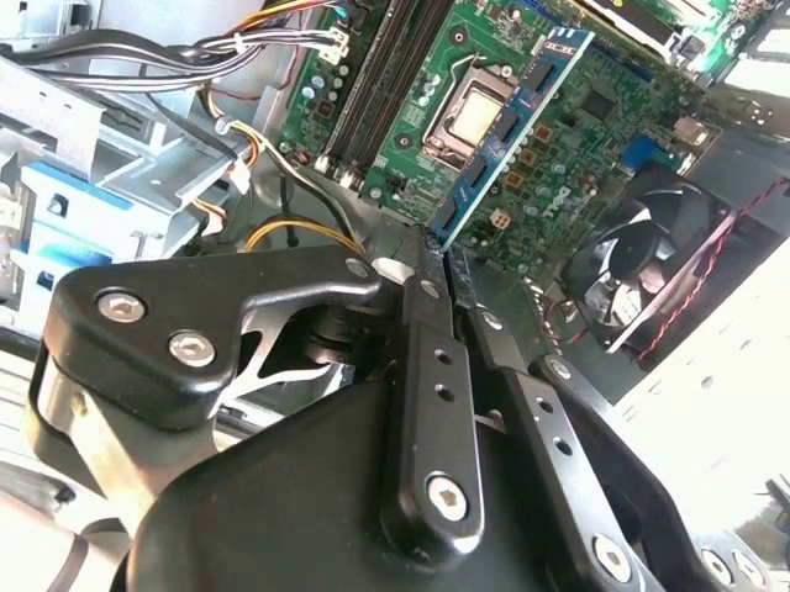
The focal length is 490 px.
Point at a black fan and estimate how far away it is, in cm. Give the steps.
Location: (626, 270)
Opposite edges: (591, 325), (697, 187)
Span in the image = √((697 − 591)² + (325 − 187)²) = 174 px
Actual span ≈ 9.1 cm
Distance = focal length × actual span / span in the image = 490 × 9.1 / 174 = 25.6 cm
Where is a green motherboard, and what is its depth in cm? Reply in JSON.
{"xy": [623, 101], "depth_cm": 32.7}
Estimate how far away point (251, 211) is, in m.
0.383
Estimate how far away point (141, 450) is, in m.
0.070
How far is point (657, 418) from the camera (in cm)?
25.9
